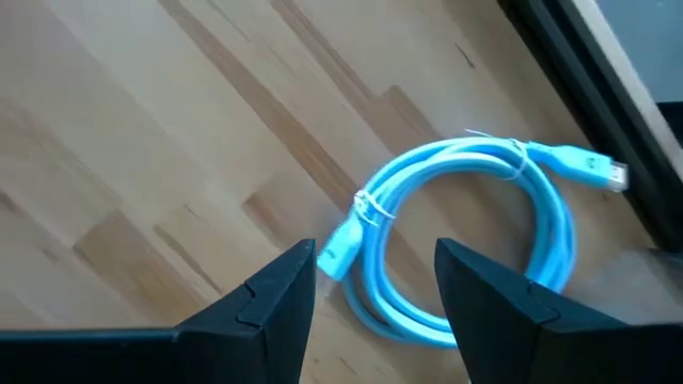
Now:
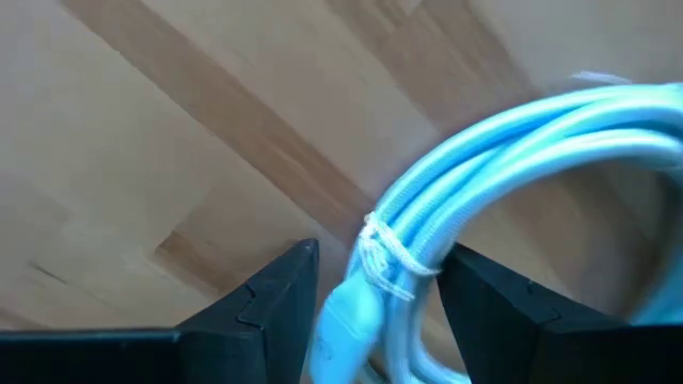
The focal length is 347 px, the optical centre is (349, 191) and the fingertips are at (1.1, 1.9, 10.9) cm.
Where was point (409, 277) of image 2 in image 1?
[378, 216]
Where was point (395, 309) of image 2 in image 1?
[369, 236]
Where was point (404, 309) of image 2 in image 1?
[375, 234]
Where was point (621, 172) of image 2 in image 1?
[495, 184]
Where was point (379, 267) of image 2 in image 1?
[364, 212]
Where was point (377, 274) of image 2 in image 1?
[362, 215]
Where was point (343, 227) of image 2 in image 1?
[343, 202]
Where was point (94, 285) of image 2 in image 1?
[209, 220]
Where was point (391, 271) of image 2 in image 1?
[369, 214]
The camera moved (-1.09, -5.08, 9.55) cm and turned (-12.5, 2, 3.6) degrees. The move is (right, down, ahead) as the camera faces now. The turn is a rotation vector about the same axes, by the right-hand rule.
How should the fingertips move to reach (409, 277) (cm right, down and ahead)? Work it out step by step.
Same point in image 1: (378, 216)
Lens distortion: small
With the camera's turn undone = (378, 216) rotated by (12.5, -2, -3.6) degrees = (365, 138)
Disparity in y = 138 - 277 = -139 px
Pixels from centre = 138 - 191 = -53 px
Depth = (focal length × move down - pixels from centre × move ahead) / disparity = (347 × (-5.08) - (-53) × 9.55) / (-139) = (-1762.76 - (-506.15)) / (-139) = -1256.61 / (-139) = 9.0 cm
Right of the camera = (x - centre x) × depth / focal length = (409 - 349) × 9.0 / 347 = 1.6 cm
Down from the camera = (y - centre y) × depth / focal length = (277 - 191) × 9.0 / 347 = 2.2 cm
From the fingertips = (right, down, depth) - fingertips = (1.6, 2.2, 9.0) - (1.1, 1.9, 10.9) = (0.5, 0.3, -1.9) cm
Between the fingers? yes
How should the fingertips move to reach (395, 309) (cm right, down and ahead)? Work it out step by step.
Same point in image 1: (369, 236)
Lens distortion: small
With the camera's turn undone = (369, 236) rotated by (12.5, -2, -3.6) degrees = (357, 159)
Disparity in y = 159 - 309 = -150 px
Pixels from centre = 159 - 191 = -32 px
Depth = (focal length × move down - pixels from centre × move ahead) / disparity = (347 × (-5.08) - (-32) × 9.55) / (-150) = (-1762.76 - (-305.6)) / (-150) = -1457.16 / (-150) = 9.7 cm
Right of the camera = (x - centre x) × depth / focal length = (395 - 349) × 9.7 / 347 = 1.3 cm
Down from the camera = (y - centre y) × depth / focal length = (309 - 191) × 9.7 / 347 = 3.3 cm
From the fingertips = (right, down, depth) - fingertips = (1.3, 3.3, 9.7) - (1.1, 1.9, 10.9) = (0.2, 1.4, -1.2) cm
Between the fingers? yes
